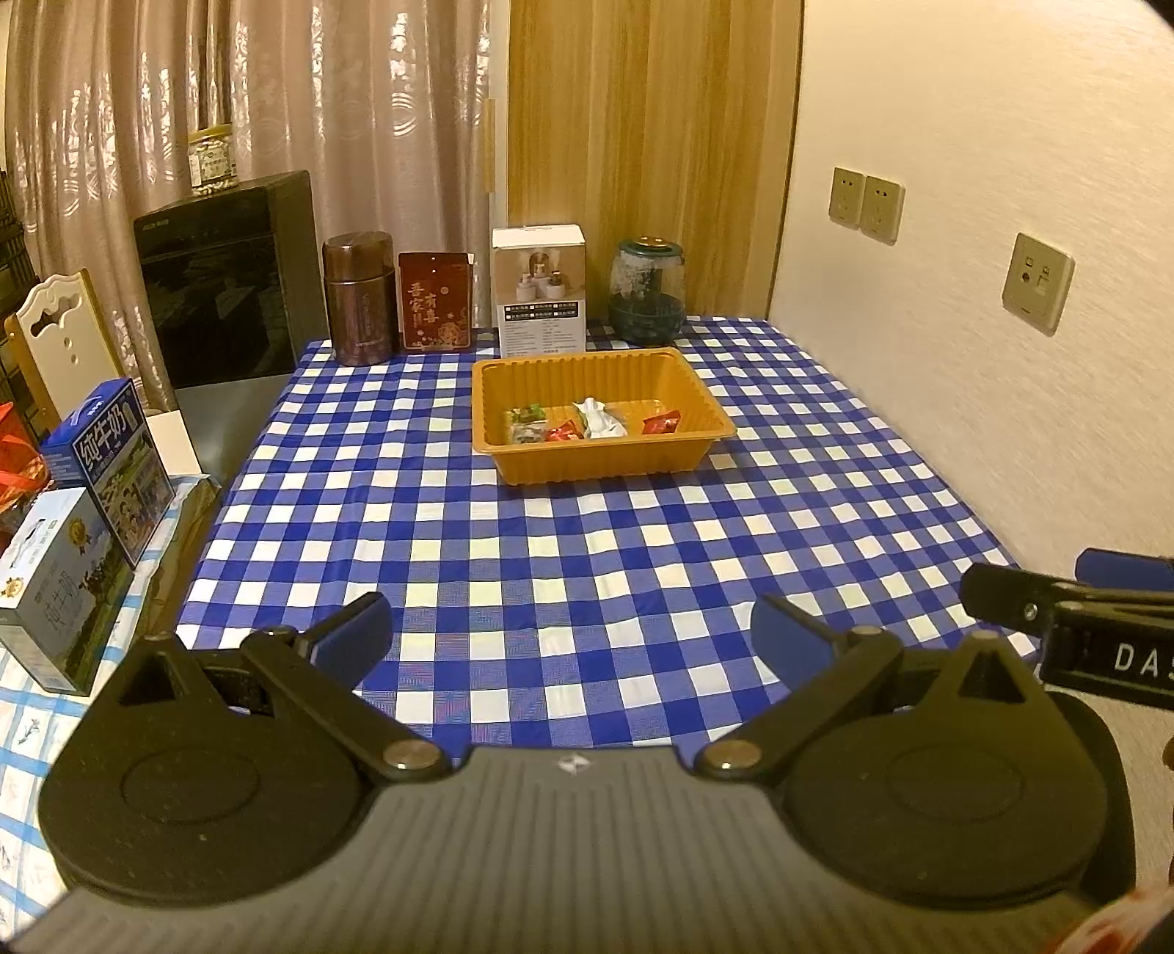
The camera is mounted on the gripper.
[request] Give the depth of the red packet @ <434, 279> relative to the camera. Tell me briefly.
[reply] Approximately 30.3 in.
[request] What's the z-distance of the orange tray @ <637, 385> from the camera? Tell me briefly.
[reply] Close to 28.6 in.
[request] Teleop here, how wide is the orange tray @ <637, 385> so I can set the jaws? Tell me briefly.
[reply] Around 10.8 in, I'd say.
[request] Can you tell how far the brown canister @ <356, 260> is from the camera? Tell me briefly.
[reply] 28.4 in or so.
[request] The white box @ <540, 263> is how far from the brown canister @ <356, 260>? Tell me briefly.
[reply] Roughly 10.7 in in a straight line.
